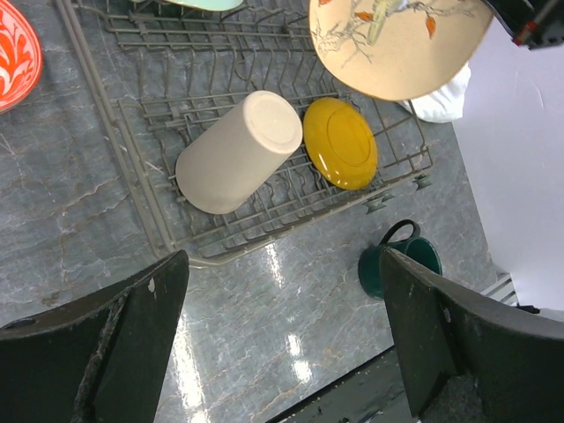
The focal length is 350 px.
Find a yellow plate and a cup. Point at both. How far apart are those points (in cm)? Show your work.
Yellow plate: pixel (339, 141), depth ≈ 50.6 cm
Cup: pixel (416, 247), depth ≈ 49.9 cm
Gap in the image plane ≈ 19.0 cm
Depth gap = 50.6 - 49.9 = 0.7 cm
Straight-line distance = √(gap in the image plane² + depth gap²) = √(19.0² + 0.7²) = 19.0 cm
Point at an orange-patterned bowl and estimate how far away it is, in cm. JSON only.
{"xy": [20, 48], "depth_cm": 28.2}
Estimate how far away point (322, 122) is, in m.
0.498
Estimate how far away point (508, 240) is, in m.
0.798
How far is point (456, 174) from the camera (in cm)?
76.8
